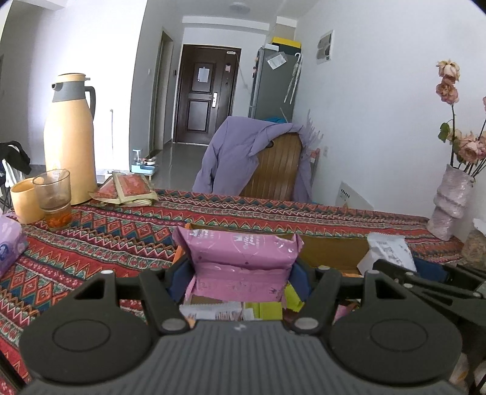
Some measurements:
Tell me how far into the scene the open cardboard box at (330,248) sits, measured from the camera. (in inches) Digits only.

14.1

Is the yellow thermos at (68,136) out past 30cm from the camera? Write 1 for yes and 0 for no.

1

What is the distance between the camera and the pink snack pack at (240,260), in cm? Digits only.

12.8

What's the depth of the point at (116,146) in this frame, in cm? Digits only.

237.6

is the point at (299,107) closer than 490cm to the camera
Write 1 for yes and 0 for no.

1

